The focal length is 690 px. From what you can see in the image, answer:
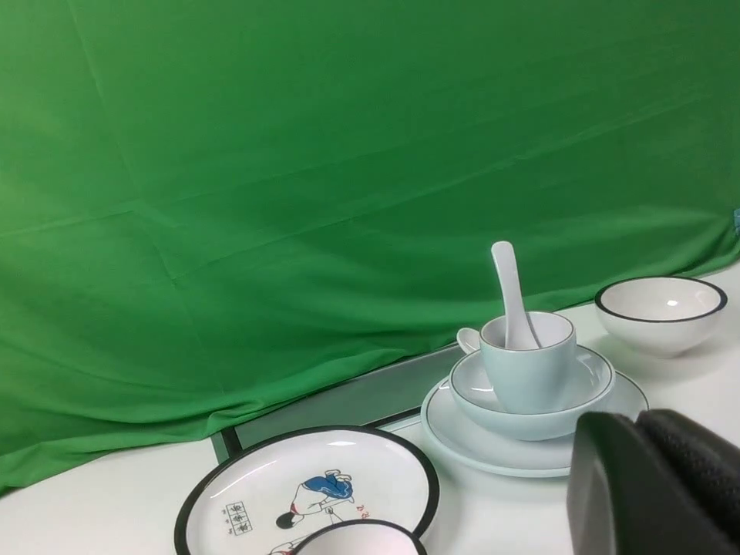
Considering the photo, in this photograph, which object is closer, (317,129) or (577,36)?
(317,129)

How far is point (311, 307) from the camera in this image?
682mm

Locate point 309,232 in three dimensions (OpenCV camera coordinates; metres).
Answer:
(-0.059, -0.044, 0.672)

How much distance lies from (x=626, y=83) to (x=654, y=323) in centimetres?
29.2

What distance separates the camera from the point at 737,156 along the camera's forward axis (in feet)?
2.769

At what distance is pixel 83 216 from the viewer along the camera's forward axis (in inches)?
23.65

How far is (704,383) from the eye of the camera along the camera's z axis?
0.616 metres

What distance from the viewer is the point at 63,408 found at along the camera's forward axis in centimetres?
62.6

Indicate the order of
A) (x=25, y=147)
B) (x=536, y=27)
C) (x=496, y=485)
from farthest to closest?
(x=536, y=27), (x=25, y=147), (x=496, y=485)

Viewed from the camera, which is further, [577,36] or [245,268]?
[577,36]

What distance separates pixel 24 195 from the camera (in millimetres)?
583

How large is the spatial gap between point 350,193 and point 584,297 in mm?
309

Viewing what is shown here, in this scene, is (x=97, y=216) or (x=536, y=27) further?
(x=536, y=27)

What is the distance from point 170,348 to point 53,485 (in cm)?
15.3

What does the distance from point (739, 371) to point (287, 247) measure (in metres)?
0.425

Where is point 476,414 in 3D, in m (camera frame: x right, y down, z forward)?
(0.083, 0.107, 0.542)

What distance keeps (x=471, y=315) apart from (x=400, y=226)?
0.420 feet

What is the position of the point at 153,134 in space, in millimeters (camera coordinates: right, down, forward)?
(-189, -125, 606)

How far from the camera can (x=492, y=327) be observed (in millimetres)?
577

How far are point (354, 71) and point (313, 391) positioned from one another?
31.1 cm

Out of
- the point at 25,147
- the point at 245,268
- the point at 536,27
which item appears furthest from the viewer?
the point at 536,27

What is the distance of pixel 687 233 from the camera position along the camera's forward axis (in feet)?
2.741

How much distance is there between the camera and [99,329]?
623mm
